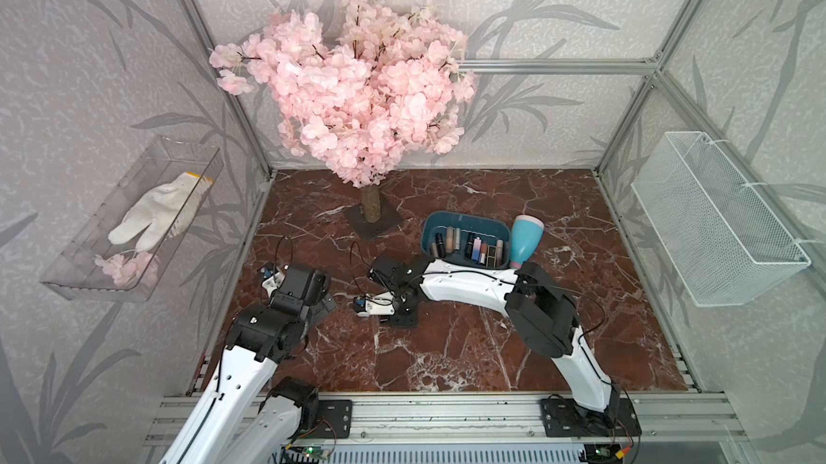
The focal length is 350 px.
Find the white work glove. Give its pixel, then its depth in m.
(163, 211), 0.686 m
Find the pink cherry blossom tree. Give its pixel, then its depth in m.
(391, 84), 0.675 m
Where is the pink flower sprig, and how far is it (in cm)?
(134, 269), 60.9 cm
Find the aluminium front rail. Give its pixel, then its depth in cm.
(381, 420), 76.2 cm
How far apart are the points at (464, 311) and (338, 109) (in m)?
0.585
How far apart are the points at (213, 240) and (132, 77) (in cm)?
45.0
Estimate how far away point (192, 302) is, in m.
0.882
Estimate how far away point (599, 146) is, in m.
1.212
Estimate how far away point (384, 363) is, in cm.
82.7
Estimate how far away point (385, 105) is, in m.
0.697
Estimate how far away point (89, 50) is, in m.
0.609
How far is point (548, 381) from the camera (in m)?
0.807
